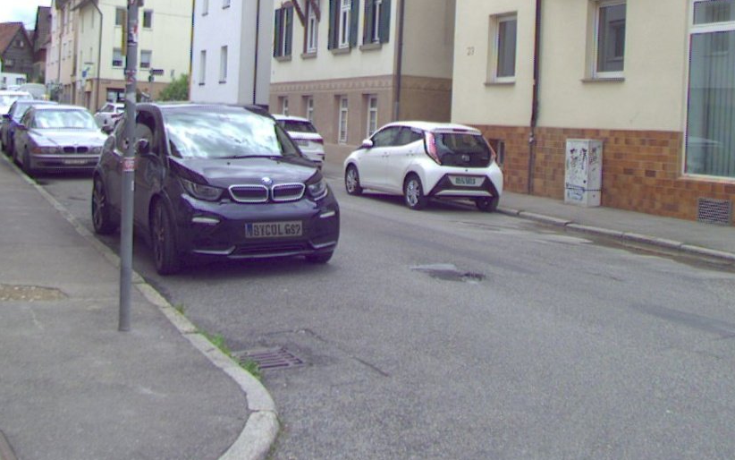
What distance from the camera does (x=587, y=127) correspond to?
16629 millimetres

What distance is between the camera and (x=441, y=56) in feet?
77.9

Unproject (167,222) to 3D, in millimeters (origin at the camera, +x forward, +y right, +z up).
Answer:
(7975, -1820, 59)

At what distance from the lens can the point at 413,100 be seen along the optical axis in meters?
23.5

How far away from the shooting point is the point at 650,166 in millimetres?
15331

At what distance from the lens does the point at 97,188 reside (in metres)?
10.6

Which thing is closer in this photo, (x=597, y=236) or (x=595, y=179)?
(x=597, y=236)

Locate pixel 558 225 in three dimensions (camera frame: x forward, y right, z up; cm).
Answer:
(1407, 289, 10)

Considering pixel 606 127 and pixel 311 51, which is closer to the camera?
pixel 606 127

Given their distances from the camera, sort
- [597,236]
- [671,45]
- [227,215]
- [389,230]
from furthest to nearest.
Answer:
[671,45]
[597,236]
[389,230]
[227,215]

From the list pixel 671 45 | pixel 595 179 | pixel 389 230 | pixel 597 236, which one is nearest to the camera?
pixel 389 230

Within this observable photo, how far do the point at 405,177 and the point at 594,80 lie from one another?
4007 mm

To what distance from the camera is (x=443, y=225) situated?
12497 millimetres

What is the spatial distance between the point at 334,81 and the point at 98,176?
16.5 m

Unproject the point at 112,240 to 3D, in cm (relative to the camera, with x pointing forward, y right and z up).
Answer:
(1010, -295, -12)

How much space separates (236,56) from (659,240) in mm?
23892

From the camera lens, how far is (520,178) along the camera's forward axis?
1841 centimetres

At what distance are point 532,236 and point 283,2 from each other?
20199 mm

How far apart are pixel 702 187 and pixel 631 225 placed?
1.71 m

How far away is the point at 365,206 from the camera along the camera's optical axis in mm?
14588

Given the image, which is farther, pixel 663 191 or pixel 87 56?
pixel 87 56

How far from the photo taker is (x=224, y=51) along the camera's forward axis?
3580 cm

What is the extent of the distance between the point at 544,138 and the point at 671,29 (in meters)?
3.55
